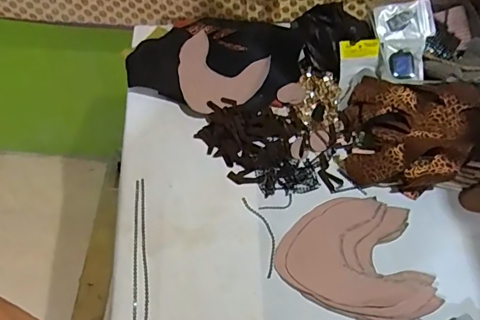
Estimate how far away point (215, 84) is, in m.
0.778
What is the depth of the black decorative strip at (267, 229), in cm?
66.9
